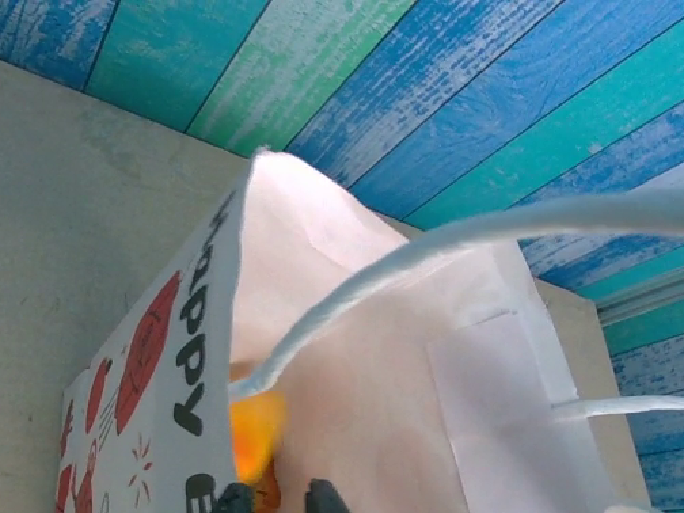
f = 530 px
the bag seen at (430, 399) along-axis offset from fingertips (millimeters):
114
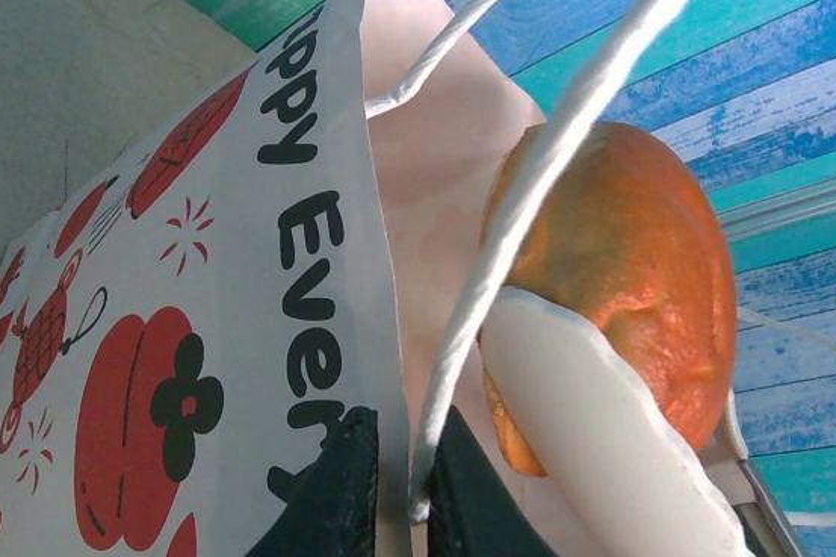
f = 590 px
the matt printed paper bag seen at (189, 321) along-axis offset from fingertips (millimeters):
39
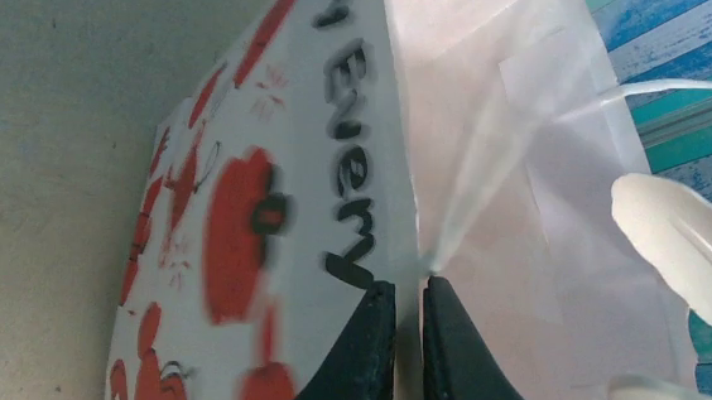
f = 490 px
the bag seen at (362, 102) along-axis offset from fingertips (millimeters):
43
